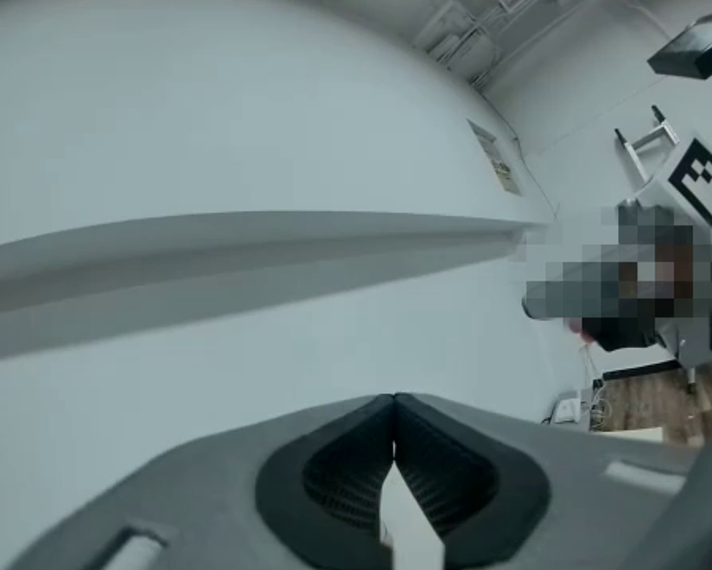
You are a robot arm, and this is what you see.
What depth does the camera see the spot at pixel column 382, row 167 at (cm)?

62.1 cm or so.

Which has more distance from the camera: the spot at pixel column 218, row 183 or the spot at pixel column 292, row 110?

That would be the spot at pixel column 292, row 110.

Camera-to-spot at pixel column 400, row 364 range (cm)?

65.0 cm from the camera.

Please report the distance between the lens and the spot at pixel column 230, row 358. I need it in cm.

I'd estimate 47.3 cm.

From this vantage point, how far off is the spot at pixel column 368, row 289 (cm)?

66.9 cm from the camera.

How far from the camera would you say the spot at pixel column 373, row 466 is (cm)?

Roughly 8.8 cm from the viewpoint.

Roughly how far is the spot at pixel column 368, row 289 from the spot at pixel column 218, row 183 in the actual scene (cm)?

approx 44.2 cm

